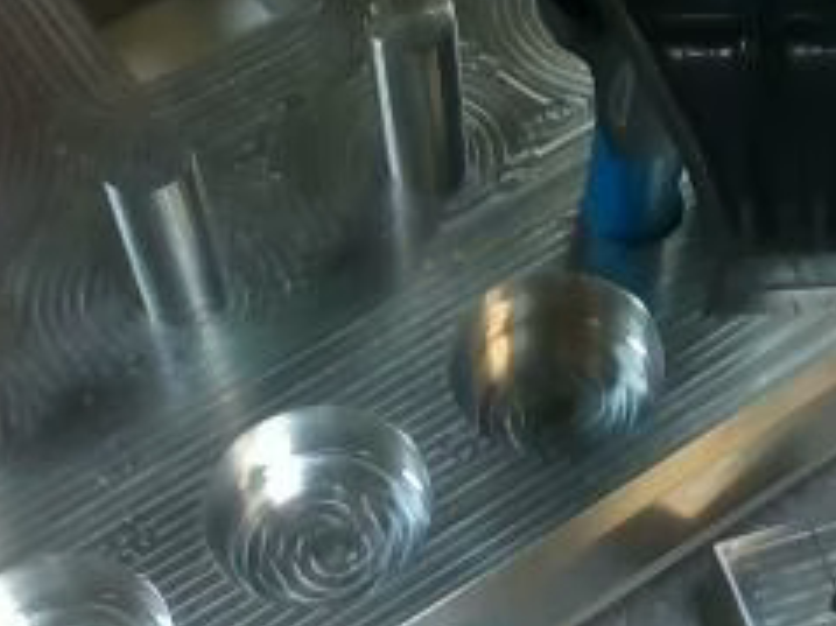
I'm curious how wide the empty pockets is. In mm, please. Reply in plain English. Answer: Roughly 40 mm.
